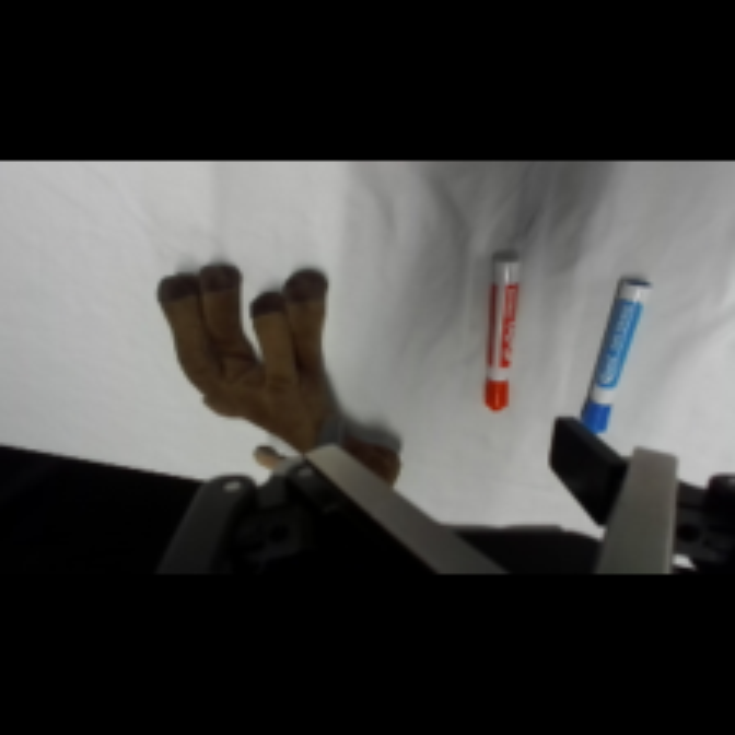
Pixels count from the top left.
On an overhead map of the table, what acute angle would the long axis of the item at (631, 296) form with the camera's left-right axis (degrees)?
87
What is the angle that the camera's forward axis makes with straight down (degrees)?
24
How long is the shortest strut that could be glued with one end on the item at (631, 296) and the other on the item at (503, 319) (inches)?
2.4
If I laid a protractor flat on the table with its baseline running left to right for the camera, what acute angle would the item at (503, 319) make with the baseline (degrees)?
87
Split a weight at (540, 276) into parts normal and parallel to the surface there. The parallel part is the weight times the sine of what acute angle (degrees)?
0
